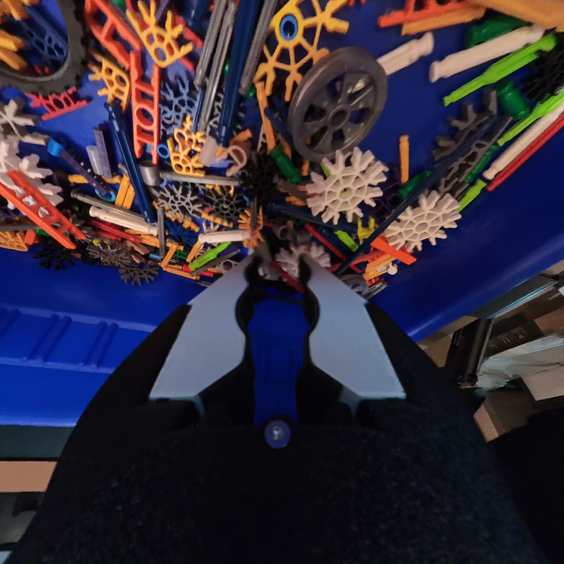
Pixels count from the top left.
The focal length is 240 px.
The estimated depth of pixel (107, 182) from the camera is 12.1 centimeters.
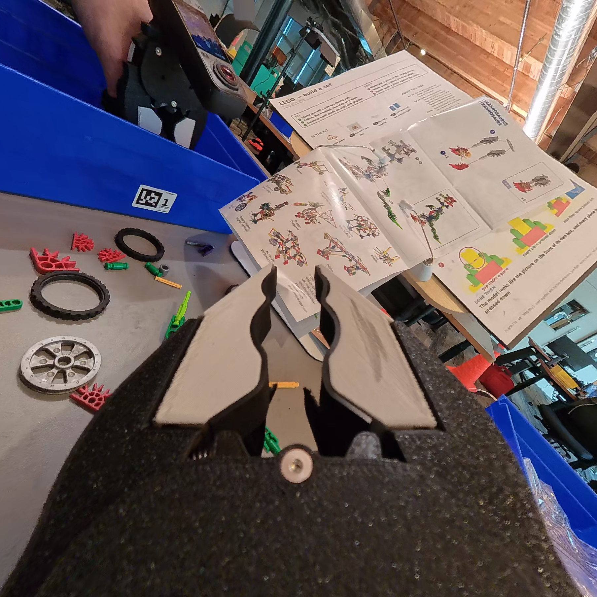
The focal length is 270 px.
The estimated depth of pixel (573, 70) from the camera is 288.7 centimeters.
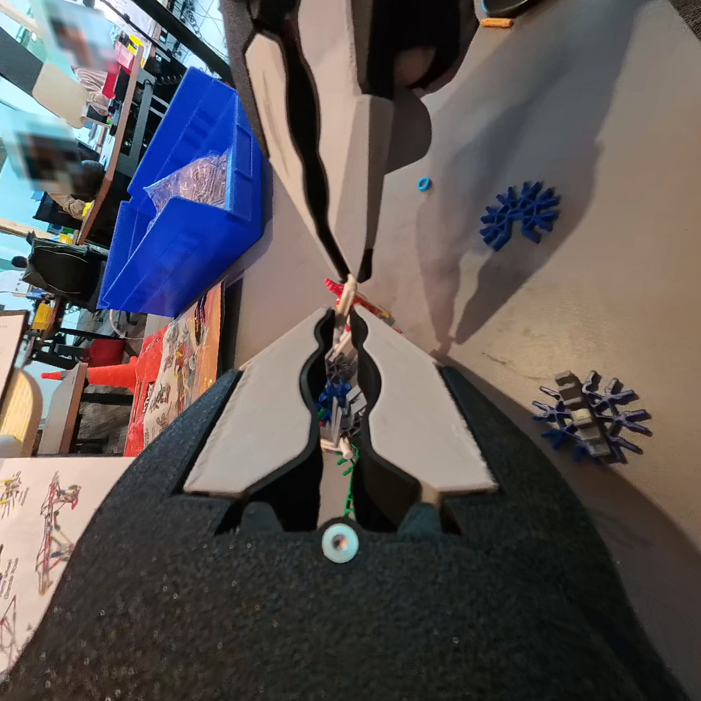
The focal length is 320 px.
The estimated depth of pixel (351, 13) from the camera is 9.0 centimeters.
